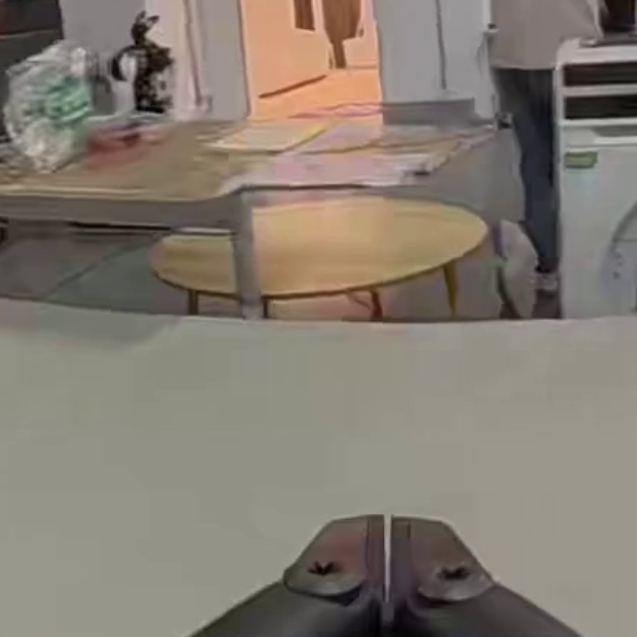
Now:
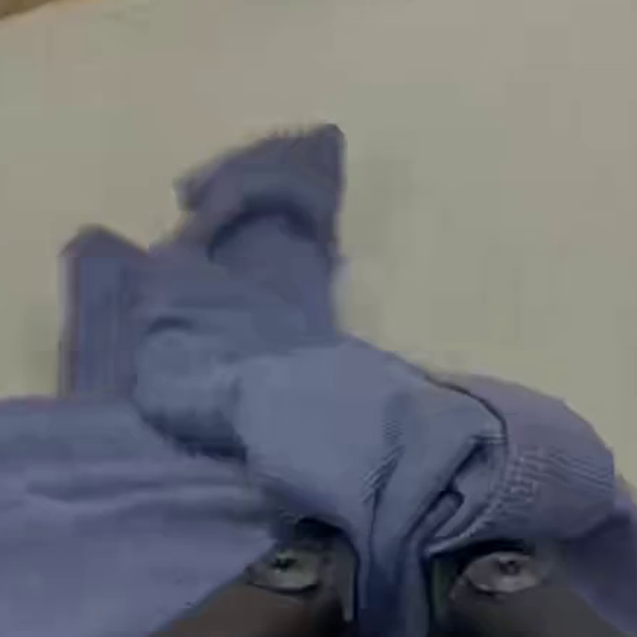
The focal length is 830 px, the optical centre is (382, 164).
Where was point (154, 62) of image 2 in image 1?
[509, 445]
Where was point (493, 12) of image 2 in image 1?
out of view
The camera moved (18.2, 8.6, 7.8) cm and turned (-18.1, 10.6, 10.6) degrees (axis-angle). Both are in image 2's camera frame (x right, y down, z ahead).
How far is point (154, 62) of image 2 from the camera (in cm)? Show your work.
Match in image 1: (509, 445)
Lens distortion: too large to triangulate
Estimated depth: about 64.7 cm
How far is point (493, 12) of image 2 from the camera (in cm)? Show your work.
Match in image 1: out of view, so can't triangulate
Estimated depth: about 59.0 cm
